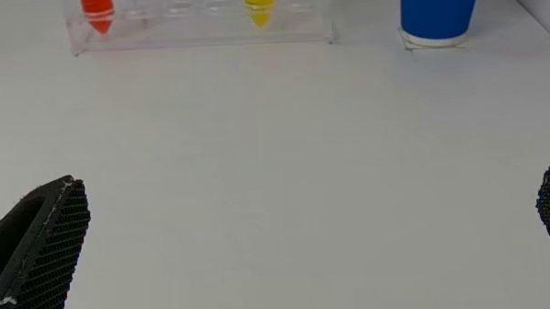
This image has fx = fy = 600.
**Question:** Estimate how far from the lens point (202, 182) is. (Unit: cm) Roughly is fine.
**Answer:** 37

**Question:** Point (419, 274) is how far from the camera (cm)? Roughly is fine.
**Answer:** 30

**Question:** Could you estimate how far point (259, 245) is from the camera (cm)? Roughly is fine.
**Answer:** 32

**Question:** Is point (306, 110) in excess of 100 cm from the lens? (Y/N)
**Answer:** N

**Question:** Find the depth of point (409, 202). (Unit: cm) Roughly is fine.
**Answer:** 35

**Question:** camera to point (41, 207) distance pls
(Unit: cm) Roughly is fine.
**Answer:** 11

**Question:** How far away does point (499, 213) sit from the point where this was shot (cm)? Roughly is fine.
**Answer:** 34

